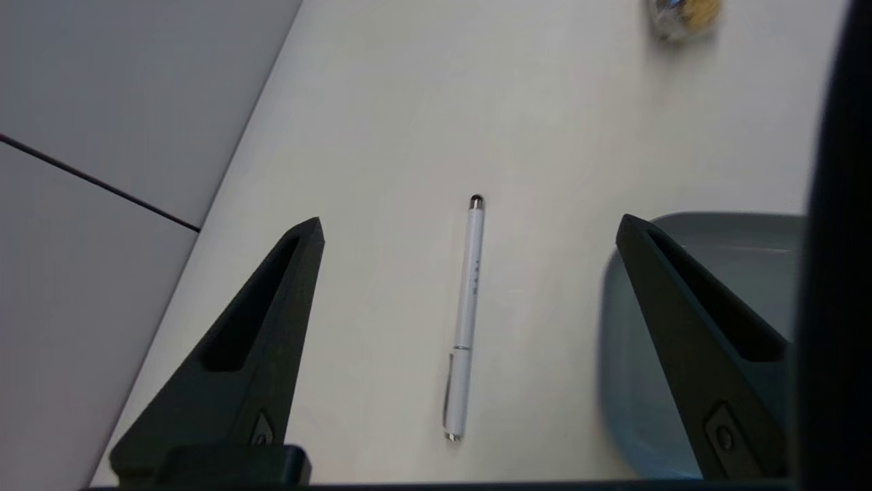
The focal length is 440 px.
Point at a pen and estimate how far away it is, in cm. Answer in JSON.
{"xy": [464, 316], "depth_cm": 25.3}
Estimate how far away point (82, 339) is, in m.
0.257
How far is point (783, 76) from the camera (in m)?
0.251
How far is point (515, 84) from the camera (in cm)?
29.4
